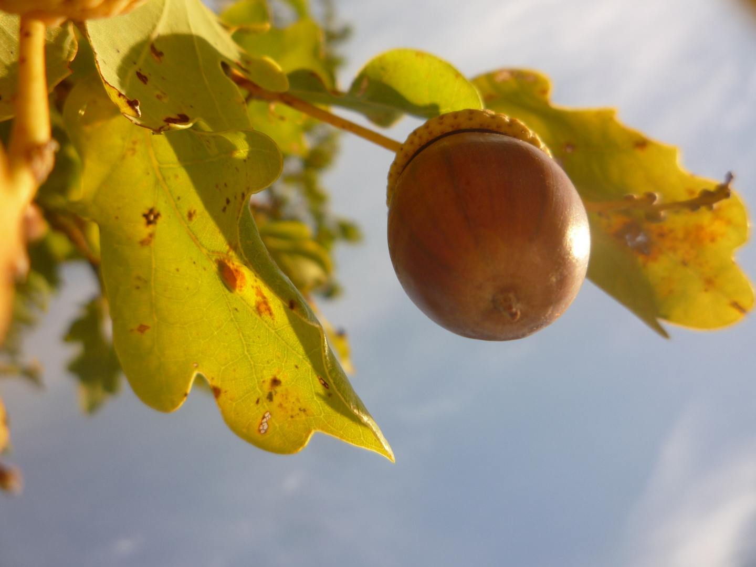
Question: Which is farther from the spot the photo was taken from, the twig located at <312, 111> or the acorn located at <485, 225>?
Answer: The twig

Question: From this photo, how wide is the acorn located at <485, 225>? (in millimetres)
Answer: 18 mm

